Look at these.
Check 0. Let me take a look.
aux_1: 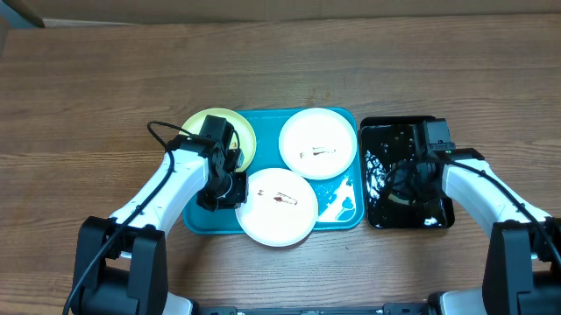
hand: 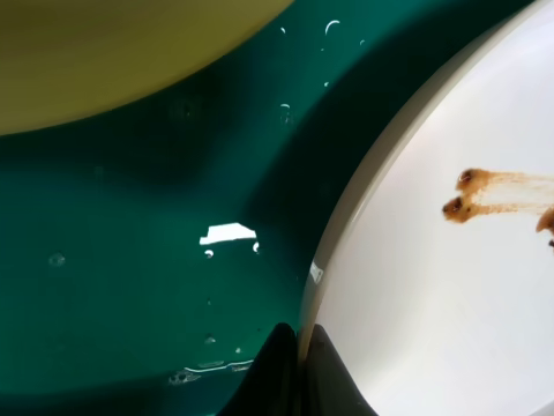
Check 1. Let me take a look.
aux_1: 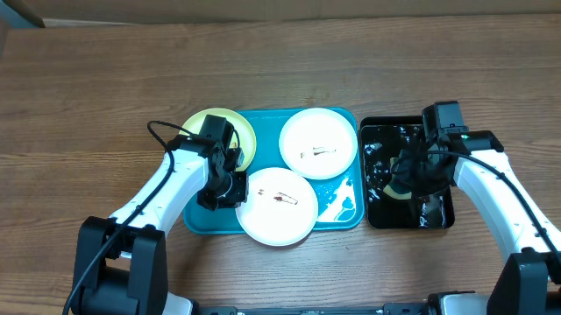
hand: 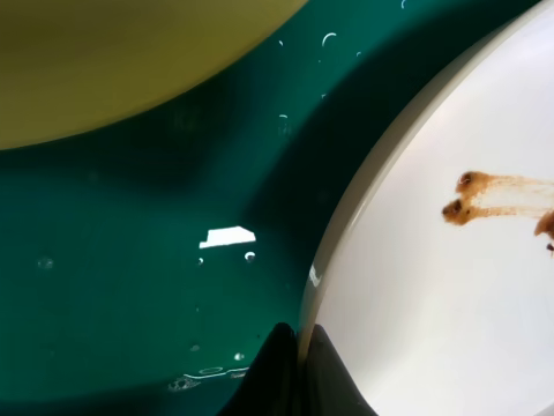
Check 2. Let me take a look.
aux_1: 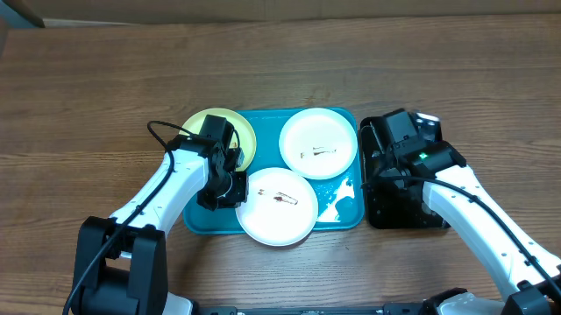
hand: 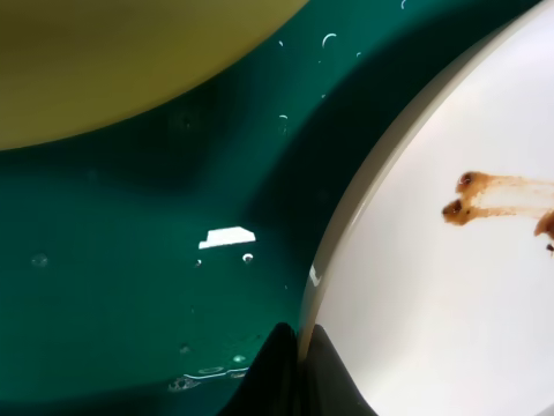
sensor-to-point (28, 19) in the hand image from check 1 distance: 3 inches
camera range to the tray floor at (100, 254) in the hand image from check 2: 4 inches
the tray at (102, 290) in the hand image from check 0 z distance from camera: 5 inches
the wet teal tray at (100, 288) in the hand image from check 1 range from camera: 5 inches
